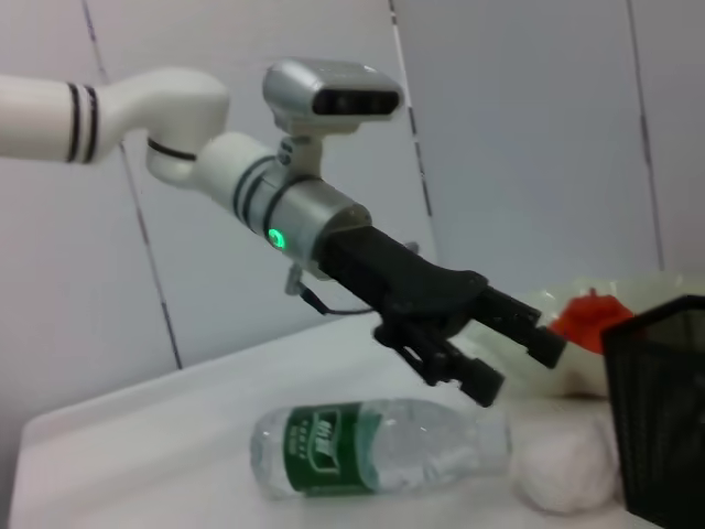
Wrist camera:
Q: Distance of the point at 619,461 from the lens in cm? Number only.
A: 36.8
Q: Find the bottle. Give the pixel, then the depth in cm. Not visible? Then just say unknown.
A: 375,446, 43.4 cm
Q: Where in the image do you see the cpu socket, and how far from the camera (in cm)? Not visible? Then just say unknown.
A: unknown
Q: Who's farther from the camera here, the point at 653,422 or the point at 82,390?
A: point at 82,390
